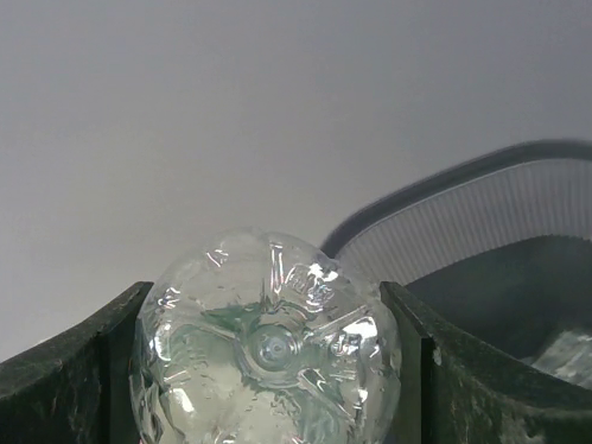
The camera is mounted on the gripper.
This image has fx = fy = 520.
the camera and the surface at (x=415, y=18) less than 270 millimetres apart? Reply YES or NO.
NO.
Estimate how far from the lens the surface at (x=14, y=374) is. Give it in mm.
83 millimetres.
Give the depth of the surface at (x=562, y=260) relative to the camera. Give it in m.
0.434 metres.
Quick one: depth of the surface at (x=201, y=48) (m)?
0.443 metres.
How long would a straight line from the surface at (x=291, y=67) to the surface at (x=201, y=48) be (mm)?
79 millimetres.
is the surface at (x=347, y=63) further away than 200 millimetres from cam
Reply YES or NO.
YES.
